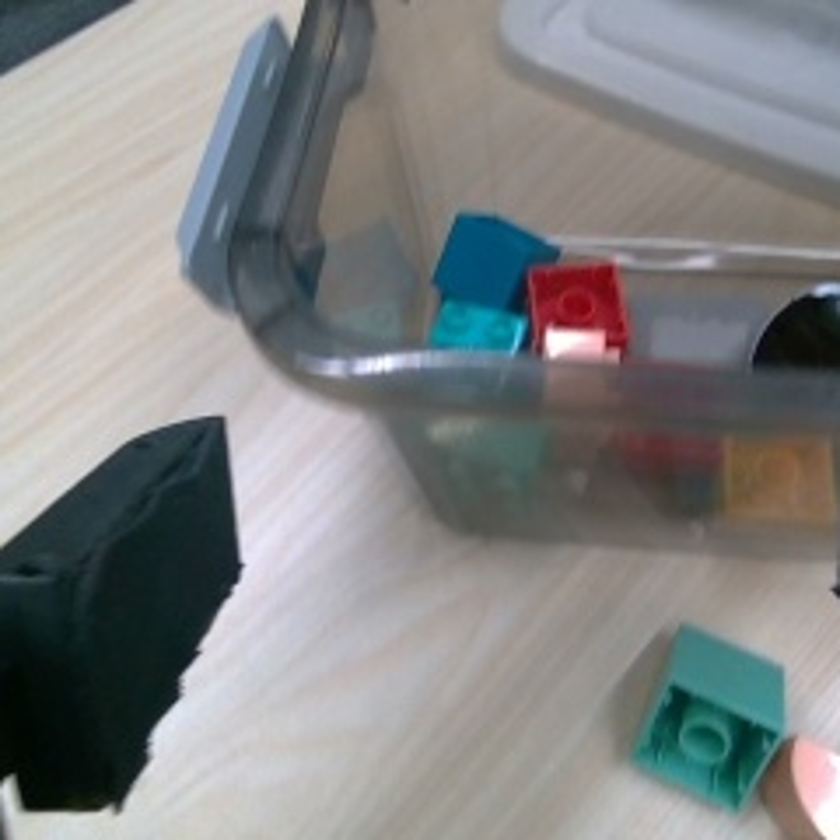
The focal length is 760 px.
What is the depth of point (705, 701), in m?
0.21
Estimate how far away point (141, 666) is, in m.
0.07
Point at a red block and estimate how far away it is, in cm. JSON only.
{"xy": [579, 302], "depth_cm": 26.3}
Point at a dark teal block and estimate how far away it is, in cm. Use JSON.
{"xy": [491, 253], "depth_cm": 26.7}
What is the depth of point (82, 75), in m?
0.38
